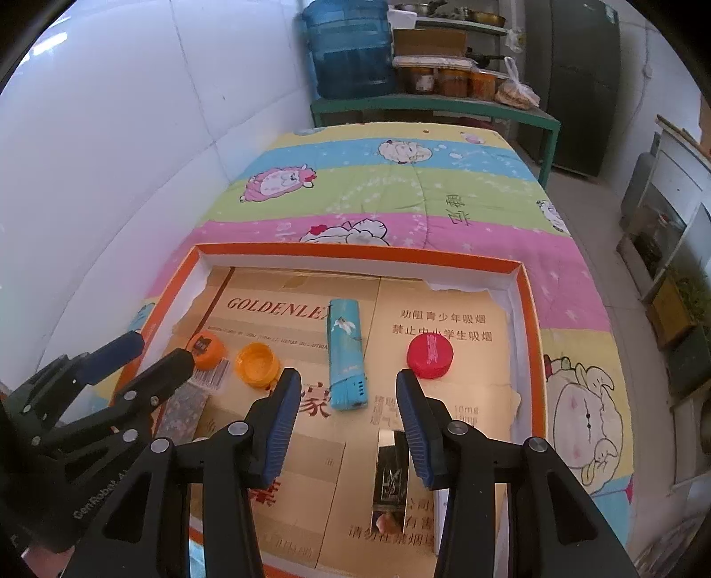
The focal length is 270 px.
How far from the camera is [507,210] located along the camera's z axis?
27.2cm

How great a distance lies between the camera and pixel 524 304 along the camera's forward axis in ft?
0.55

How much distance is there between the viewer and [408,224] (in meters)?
0.27

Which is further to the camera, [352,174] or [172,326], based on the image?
[352,174]

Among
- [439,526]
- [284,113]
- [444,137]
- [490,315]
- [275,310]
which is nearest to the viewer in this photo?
[439,526]

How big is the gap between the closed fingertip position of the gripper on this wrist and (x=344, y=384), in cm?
3.1

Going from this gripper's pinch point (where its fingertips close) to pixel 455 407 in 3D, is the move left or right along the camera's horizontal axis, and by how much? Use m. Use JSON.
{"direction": "right", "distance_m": 0.064}

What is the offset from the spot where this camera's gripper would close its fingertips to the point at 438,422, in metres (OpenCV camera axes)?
(0.028, 0.002, -0.048)

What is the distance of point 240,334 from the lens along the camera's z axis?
0.20 metres

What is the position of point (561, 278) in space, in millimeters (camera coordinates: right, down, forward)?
(201, -24, 205)

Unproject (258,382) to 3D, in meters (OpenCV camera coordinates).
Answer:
(-0.061, 0.052, 0.169)

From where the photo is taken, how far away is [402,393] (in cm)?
10.5

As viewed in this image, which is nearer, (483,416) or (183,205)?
(483,416)

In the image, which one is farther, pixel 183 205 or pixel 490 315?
pixel 183 205

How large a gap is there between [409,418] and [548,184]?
1799 millimetres

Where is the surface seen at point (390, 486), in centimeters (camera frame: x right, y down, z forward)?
(2.0, 9.4, 11.8)

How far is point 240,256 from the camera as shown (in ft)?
0.80

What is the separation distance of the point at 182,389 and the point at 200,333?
51 mm

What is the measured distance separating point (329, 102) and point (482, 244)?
754 mm

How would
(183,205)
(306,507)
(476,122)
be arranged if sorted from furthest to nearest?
(476,122), (183,205), (306,507)

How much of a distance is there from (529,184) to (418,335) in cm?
32.0

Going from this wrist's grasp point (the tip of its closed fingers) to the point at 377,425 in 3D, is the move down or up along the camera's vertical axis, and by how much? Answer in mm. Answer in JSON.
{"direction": "down", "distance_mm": 36}

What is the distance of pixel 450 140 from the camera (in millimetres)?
411

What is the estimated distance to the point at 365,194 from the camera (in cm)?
31.4

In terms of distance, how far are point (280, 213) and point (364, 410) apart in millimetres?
251

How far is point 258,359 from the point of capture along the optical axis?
0.591 feet
